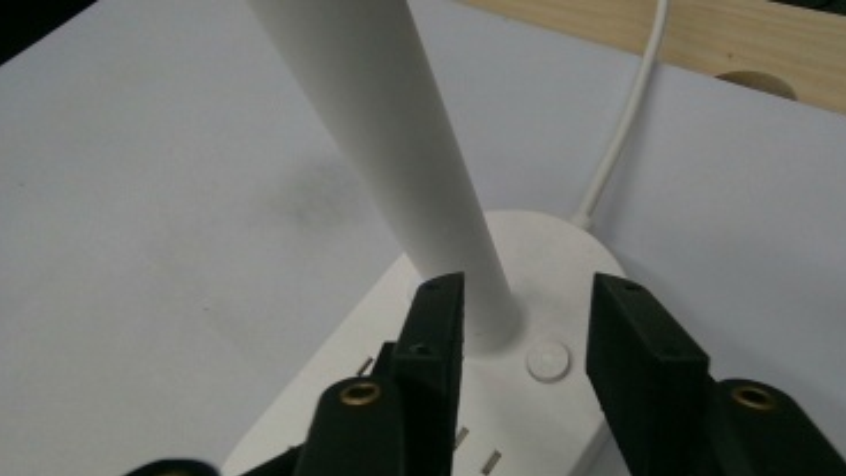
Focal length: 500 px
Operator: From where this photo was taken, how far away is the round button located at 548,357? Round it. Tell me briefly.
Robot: Measured from the camera, the round button located at 548,357 is 0.16 meters away.
